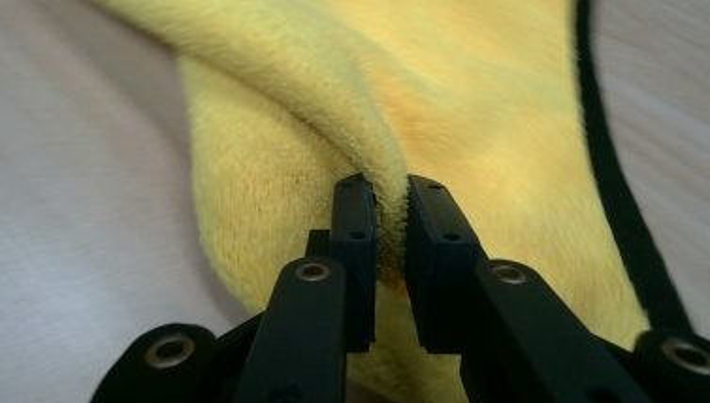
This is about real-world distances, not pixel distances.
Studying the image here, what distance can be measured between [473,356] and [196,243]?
74 mm

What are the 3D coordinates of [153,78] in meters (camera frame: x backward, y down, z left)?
(-0.127, -0.039, 0.063)

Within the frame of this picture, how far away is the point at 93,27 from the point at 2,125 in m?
0.043

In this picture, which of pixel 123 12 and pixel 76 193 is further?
pixel 123 12

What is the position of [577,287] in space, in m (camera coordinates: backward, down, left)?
(-0.099, 0.021, -0.054)

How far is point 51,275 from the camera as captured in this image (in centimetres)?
10.3

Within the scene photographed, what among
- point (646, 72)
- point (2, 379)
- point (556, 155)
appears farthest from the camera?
point (646, 72)

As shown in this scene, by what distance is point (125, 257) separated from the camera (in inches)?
4.23

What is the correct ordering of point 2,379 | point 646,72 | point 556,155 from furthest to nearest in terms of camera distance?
point 646,72 > point 556,155 > point 2,379

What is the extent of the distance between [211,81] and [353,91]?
0.131 feet

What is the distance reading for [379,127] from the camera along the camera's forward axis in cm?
10.2

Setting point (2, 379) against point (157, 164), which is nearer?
point (2, 379)

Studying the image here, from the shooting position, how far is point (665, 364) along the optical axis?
5.2cm

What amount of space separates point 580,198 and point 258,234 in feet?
0.272

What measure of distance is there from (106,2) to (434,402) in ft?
0.509

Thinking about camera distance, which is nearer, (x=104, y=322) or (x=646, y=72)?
(x=104, y=322)

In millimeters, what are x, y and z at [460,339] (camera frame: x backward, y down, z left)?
(-76, 26, -19)

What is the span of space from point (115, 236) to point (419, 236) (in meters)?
0.082

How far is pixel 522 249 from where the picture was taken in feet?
0.334

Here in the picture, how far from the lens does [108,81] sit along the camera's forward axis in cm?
12.7

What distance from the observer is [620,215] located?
0.429ft

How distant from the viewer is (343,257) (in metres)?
0.074

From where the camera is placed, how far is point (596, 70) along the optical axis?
159 millimetres
